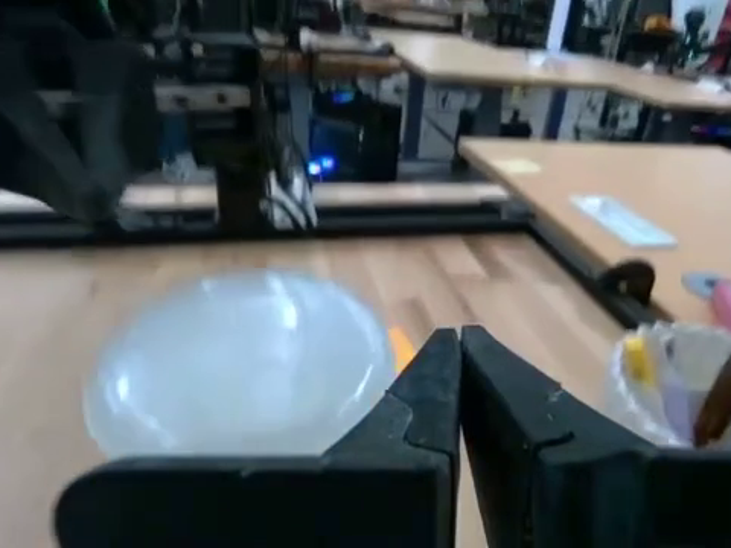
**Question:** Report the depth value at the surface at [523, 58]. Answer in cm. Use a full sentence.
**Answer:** From the viewpoint of this photo, the surface at [523, 58] is 215.3 centimeters away.

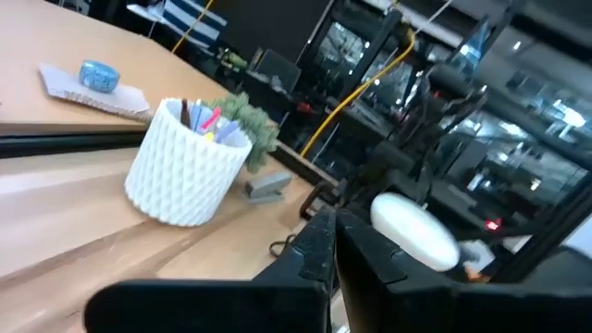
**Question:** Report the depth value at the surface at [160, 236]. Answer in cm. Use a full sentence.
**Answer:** From the viewpoint of this photo, the surface at [160, 236] is 33.6 centimeters away.

